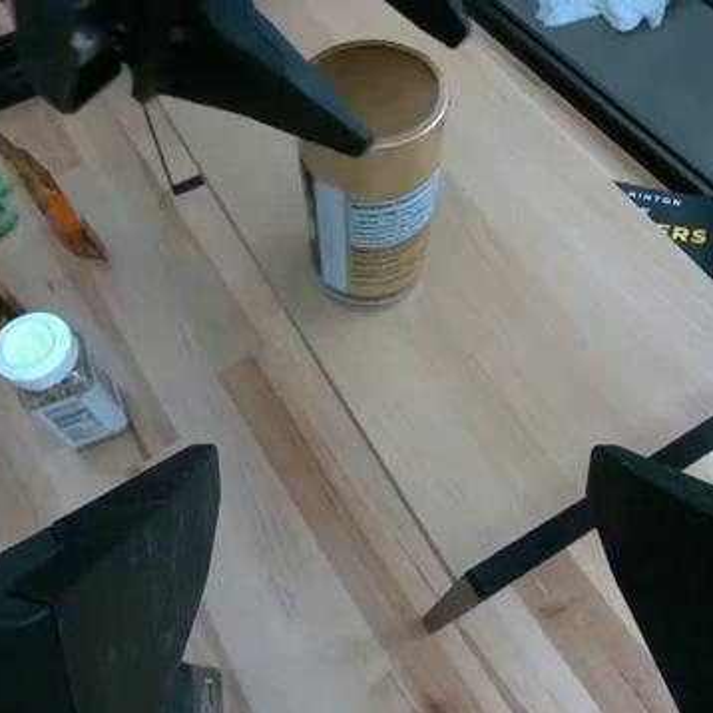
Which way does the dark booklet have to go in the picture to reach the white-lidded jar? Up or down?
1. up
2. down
2. down

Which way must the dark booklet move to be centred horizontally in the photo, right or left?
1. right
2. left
2. left

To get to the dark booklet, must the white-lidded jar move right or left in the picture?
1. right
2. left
1. right

